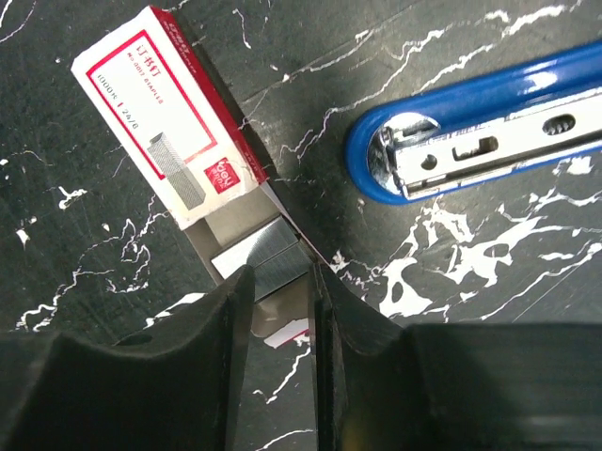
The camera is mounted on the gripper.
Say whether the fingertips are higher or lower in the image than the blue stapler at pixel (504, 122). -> Lower
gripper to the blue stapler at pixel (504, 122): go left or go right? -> Right
